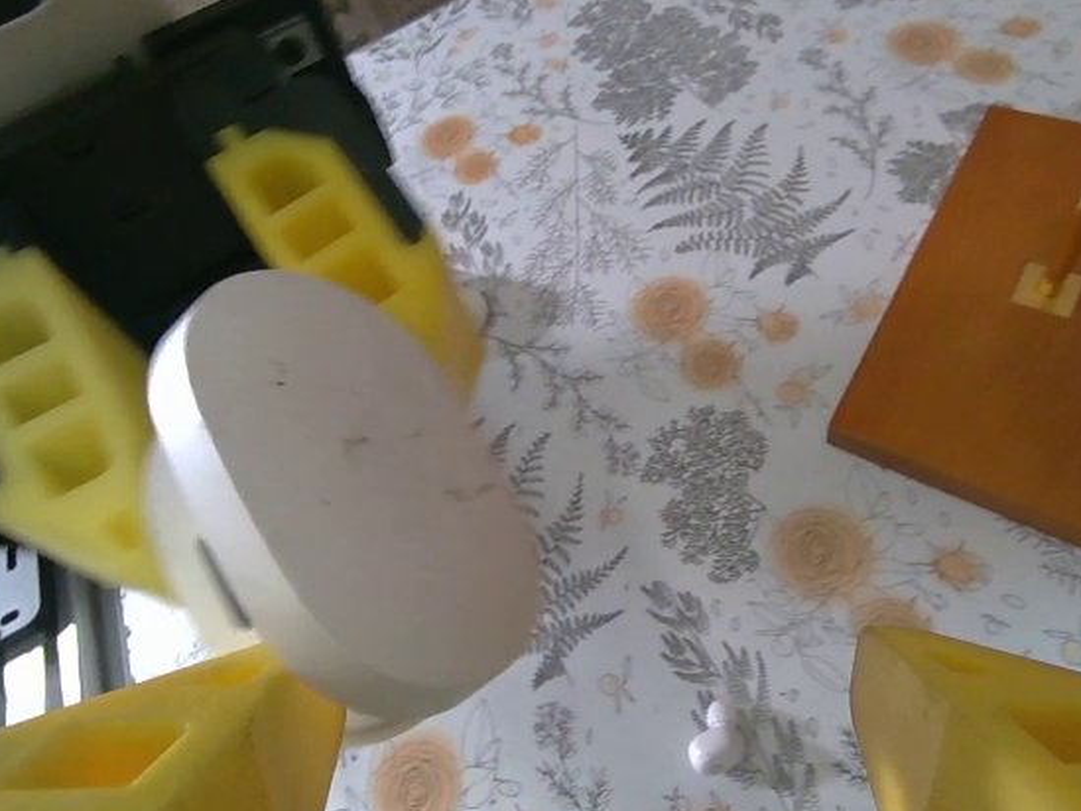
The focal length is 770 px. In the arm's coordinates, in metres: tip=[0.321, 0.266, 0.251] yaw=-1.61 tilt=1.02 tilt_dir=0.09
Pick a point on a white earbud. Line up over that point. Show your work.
White earbud: at (715, 748)
Going straight down, the gripper lands at: (717, 797)
Error right in the picture ≈ 0.001 m
Error up in the picture ≈ 0.015 m
Picture right, in the arm's axes = (cos(yaw), sin(yaw)) = (cos(-1.61), sin(-1.61)) = (-0.039, -0.999)
Picture up, in the arm's axes = (-sin(yaw), cos(yaw)) = (0.999, -0.039)
Move = error right × picture right + error up × picture up = 0.001 × (-0.039, -0.999) + 0.015 × (0.999, -0.039) = (0.015, -0.002) m
Target = tip + move = (0.321, 0.266) + (0.015, -0.002) = (0.336, 0.264) m
Length of the move = √(0.015² + (-0.002)²) = 0.015 m
Lined up before moving (within 0.02 m)? 0.015 < 0.02, so yes
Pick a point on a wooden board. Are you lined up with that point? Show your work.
Wooden board: at (1030, 414)
Going straight down, the gripper lands at: (717, 797)
Error right in the picture ≈ 0.145 m
Error up in the picture ≈ 0.136 m
Picture right, in the arm's axes = (cos(yaw), sin(yaw)) = (cos(-1.61), sin(-1.61)) = (-0.039, -0.999)
Picture up, in the arm's axes = (-sin(yaw), cos(yaw)) = (0.999, -0.039)
Move = error right × picture right + error up × picture up = 0.145 × (-0.039, -0.999) + 0.136 × (0.999, -0.039) = (0.130, -0.150) m
Target = tip + move = (0.321, 0.266) + (0.130, -0.150) = (0.451, 0.116) m
Length of the move = √(0.130² + (-0.150)²) = 0.198 m
Lined up (within 0.02 m)? 0.198 ≥ 0.02, so no
